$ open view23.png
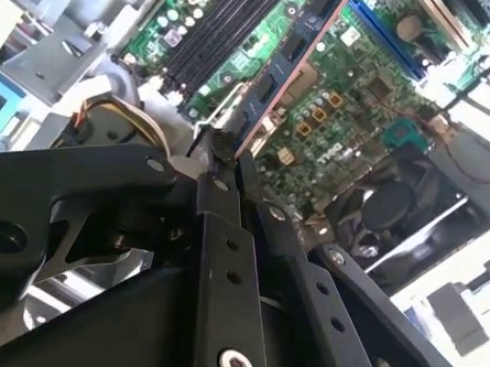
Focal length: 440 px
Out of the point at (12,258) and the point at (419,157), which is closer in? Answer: the point at (12,258)
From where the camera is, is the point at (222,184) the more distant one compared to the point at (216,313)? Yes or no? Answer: yes
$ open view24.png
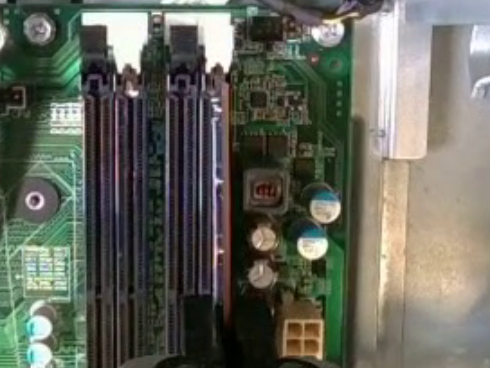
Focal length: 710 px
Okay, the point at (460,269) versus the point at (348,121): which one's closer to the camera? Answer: the point at (348,121)
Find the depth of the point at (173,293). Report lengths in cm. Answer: 17.7 centimetres
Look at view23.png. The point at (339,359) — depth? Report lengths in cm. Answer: 7.4 centimetres
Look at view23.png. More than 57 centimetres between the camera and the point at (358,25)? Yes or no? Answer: no
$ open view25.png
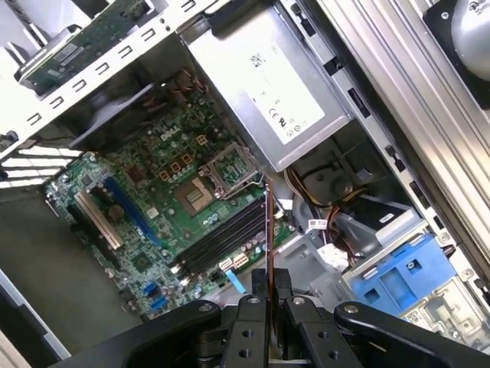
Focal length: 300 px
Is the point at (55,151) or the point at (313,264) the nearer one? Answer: the point at (55,151)
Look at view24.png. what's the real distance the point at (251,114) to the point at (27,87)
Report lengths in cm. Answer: 5.6 centimetres
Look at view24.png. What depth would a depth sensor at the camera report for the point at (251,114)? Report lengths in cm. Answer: 18.0 centimetres
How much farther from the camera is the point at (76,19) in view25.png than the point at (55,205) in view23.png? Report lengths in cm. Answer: 30.1 centimetres
